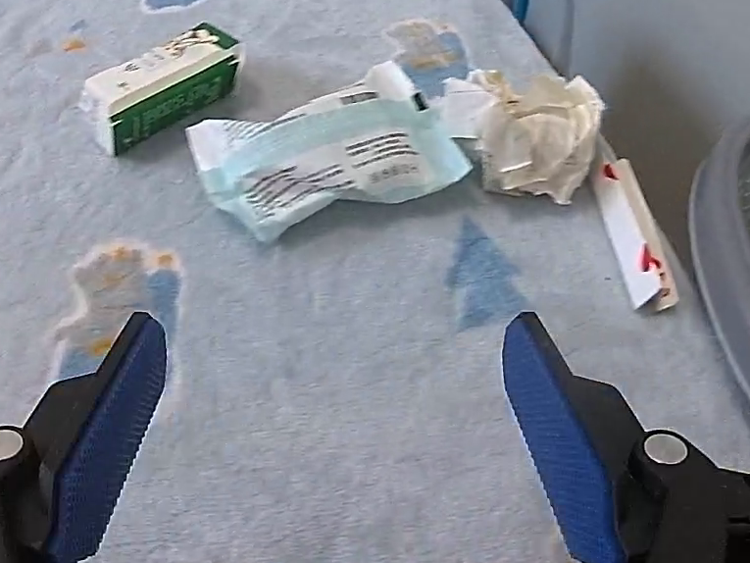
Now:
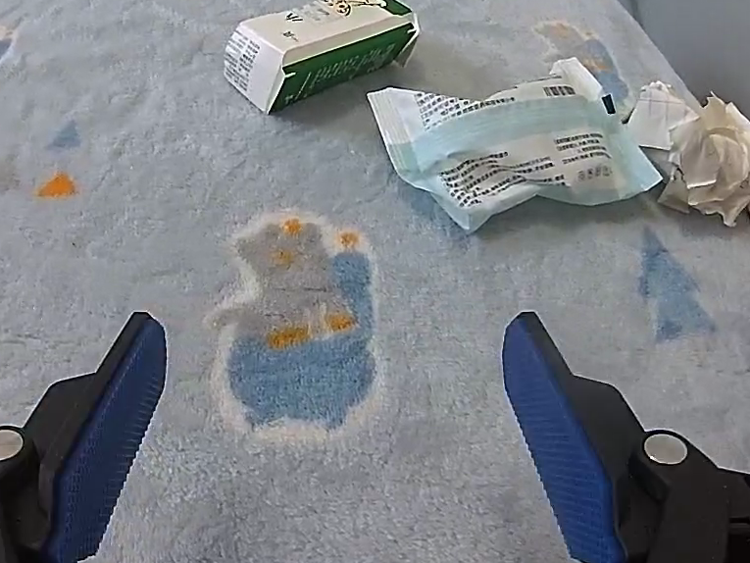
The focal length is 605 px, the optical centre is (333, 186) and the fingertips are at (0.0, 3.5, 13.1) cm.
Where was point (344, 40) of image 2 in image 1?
[168, 82]
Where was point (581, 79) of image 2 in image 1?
[389, 82]
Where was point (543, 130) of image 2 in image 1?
[334, 140]
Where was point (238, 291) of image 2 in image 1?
[72, 312]
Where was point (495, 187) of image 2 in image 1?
[293, 198]
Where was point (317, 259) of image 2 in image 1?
[136, 280]
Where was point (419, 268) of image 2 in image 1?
[222, 279]
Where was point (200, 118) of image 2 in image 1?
[59, 167]
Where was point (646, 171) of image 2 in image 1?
[458, 161]
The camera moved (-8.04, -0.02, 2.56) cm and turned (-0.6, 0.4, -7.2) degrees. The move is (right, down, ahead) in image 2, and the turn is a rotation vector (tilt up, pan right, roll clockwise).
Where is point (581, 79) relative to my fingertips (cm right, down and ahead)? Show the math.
Same point in image 1: (389, 82)
Lens distortion: too large to triangulate
Estimated depth: about 25.3 cm
Right of the camera: about 11.2 cm
Down from the camera: about -4.8 cm
From the fingertips = (right, down, depth) - fingertips = (11.2, -4.8, 25.3) - (0.0, 3.5, 13.1) = (11.2, -8.3, 12.2) cm
Between the fingers? no
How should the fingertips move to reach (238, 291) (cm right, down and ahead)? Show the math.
Same point in image 1: (72, 312)
Lens distortion: too large to triangulate
Estimated depth: about 19.7 cm
Right of the camera = (x - centre x) * depth / focal length = (238 - 333) * 19.7 / 605 = -3.1 cm
Down from the camera = (y - centre y) * depth / focal length = (291 - 186) * 19.7 / 605 = 3.4 cm
From the fingertips = (right, down, depth) - fingertips = (-3.1, 3.4, 19.7) - (0.0, 3.5, 13.1) = (-3.1, -0.1, 6.6) cm
Between the fingers? no
